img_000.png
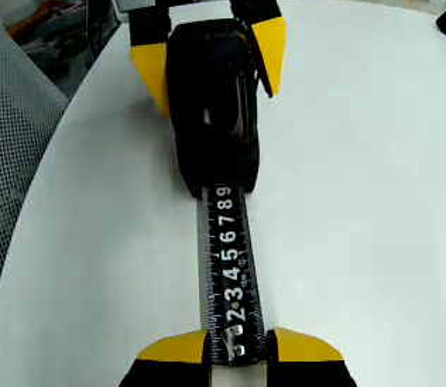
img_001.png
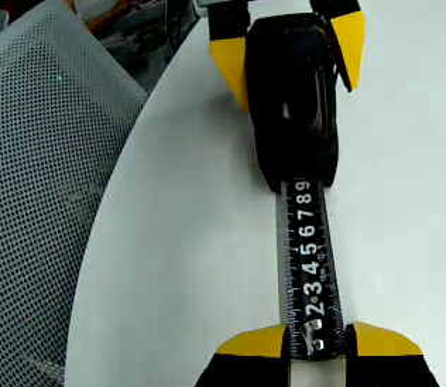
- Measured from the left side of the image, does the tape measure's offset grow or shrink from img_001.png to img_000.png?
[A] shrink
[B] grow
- [A] shrink
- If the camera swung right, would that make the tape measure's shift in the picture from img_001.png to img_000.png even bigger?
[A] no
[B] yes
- [B] yes
